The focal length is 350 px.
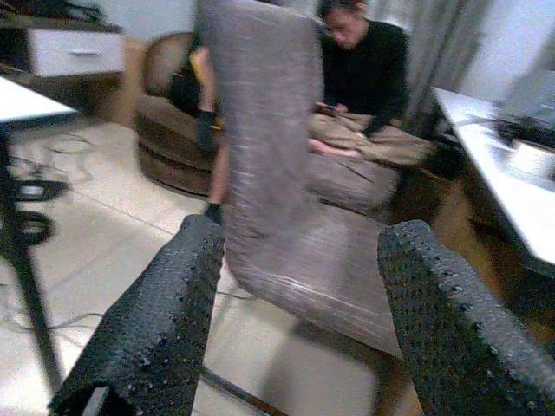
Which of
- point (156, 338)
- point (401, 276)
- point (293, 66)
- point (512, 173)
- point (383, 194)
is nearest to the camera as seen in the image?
point (156, 338)

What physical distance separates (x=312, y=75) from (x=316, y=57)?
0.065 m

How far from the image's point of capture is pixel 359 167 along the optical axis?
123.0cm

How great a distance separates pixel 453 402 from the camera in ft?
0.214

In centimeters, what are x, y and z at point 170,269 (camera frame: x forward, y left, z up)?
(7.1, 2.2, -1.3)

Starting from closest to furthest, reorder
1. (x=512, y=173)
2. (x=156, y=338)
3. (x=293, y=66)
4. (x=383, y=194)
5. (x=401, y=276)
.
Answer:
(x=156, y=338)
(x=401, y=276)
(x=512, y=173)
(x=293, y=66)
(x=383, y=194)

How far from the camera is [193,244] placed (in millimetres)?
80

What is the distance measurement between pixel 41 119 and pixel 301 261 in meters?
0.513

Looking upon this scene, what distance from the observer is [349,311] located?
0.641 metres

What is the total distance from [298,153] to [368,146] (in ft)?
1.723

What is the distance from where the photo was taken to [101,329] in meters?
0.060

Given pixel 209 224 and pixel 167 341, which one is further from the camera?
pixel 209 224

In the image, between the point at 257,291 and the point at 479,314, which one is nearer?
the point at 479,314

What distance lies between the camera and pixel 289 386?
3.103 feet

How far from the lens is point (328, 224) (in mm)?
876

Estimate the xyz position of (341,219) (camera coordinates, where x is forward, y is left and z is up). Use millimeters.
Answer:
(904, -167, -40)

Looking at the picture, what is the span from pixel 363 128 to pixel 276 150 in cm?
75.0

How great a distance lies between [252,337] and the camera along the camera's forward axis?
3.488 feet

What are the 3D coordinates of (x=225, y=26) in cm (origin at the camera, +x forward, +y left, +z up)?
(60.6, 8.8, 30.8)

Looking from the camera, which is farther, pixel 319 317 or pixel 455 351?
pixel 319 317

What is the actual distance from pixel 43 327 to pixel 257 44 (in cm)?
67.6

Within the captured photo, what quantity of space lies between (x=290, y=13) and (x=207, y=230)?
86.4cm

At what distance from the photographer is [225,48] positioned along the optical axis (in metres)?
0.609
